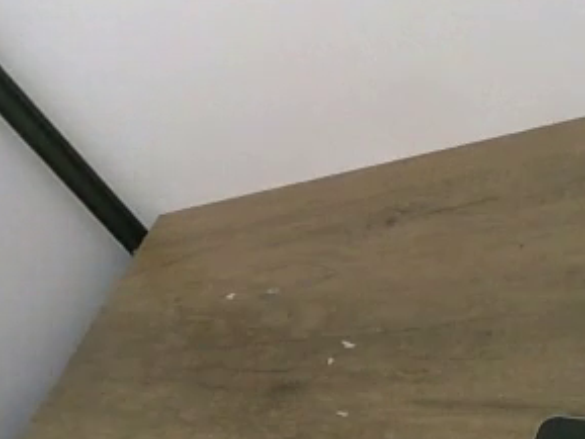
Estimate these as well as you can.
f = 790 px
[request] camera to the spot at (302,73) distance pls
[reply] 77.5 centimeters
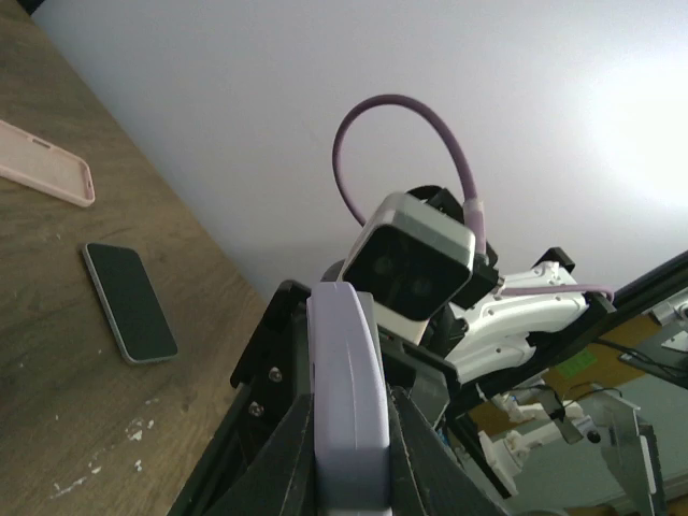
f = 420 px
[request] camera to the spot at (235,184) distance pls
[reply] 74.9 centimeters
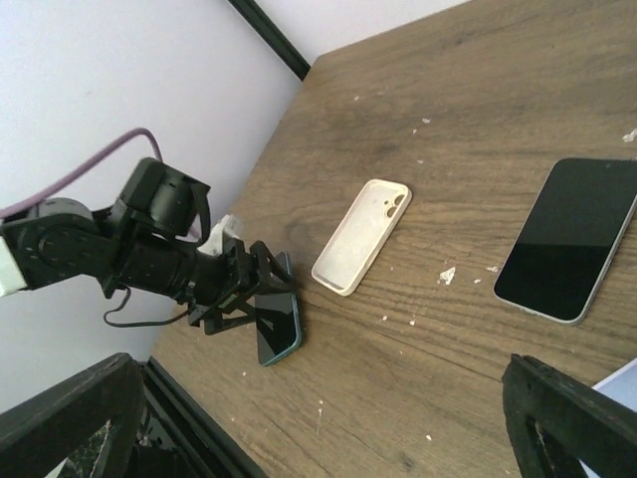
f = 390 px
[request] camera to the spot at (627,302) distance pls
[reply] 27.4 centimeters
